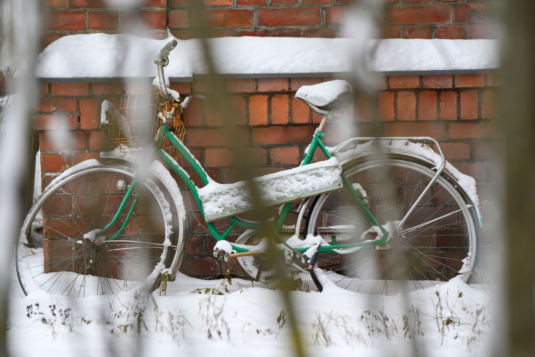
the wire basket depth ... 1.73 metres
Euclidean the bicycle located at (331, 194)–the wire basket located at (140, 121) ... 0.81 metres
the point at (513, 284) vs the bicycle farther ... the bicycle
distance between the point at (513, 284) and the point at (265, 139) ... 1.38 metres
the point at (48, 283) z distance from camera ... 1.98 metres
